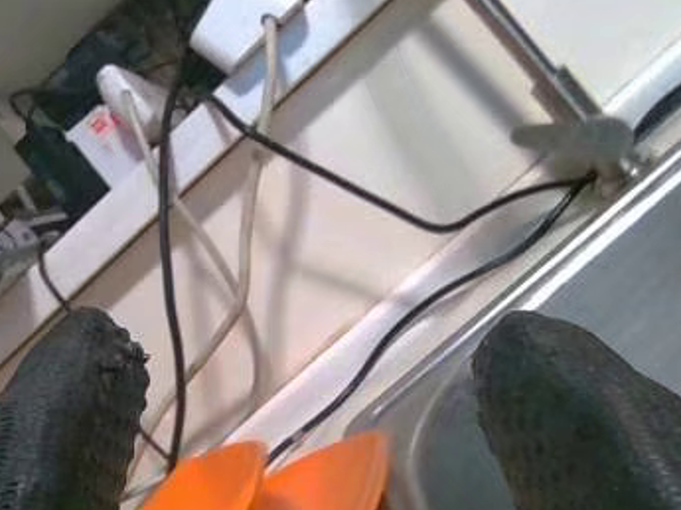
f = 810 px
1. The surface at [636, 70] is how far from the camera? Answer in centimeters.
About 60.9 centimeters from the camera.
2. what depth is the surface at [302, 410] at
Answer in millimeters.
The camera is 602 millimeters from the surface at [302, 410].
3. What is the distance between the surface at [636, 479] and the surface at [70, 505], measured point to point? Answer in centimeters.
Best guess: 5.1 centimeters.
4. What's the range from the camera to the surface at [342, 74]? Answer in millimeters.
Estimated at 586 millimeters.
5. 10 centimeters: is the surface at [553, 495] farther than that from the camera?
Nope.
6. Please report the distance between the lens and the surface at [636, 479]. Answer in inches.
The camera is 2.8 inches from the surface at [636, 479].
